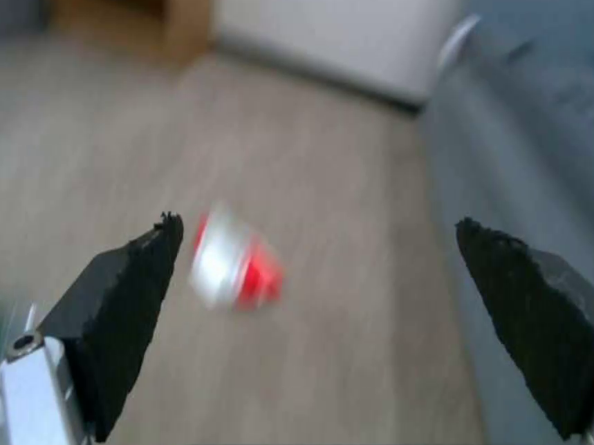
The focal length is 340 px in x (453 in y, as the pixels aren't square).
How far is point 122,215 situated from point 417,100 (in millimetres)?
1058

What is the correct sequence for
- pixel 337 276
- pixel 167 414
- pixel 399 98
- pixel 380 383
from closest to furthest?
1. pixel 167 414
2. pixel 380 383
3. pixel 337 276
4. pixel 399 98

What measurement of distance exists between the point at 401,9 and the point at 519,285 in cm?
123.4

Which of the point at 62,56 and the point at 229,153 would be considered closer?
the point at 229,153

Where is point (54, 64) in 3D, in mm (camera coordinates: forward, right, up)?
(951, -688, 336)

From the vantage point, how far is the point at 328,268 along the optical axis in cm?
63.1

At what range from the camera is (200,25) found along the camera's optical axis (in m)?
1.17

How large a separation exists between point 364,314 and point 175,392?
31.1 centimetres

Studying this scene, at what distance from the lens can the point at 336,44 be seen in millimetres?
1237

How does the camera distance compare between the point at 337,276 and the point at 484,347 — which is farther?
the point at 337,276

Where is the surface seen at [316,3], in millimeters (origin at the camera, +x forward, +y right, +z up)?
(1198, 69, 579)

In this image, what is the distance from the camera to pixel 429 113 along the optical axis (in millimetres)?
1052

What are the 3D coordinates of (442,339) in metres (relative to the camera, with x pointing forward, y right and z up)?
(0.575, 0.249, -0.150)

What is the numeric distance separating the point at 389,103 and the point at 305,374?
3.314 feet

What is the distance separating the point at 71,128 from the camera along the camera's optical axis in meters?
0.76

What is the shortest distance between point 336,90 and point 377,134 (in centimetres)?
27.3

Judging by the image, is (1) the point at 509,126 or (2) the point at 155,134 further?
(2) the point at 155,134

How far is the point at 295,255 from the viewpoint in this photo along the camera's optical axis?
636mm

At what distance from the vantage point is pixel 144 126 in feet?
2.75

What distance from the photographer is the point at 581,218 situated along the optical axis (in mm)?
333

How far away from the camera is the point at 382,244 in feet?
2.35

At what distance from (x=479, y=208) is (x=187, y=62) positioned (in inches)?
37.83

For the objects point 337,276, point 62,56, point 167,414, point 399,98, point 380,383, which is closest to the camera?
point 167,414
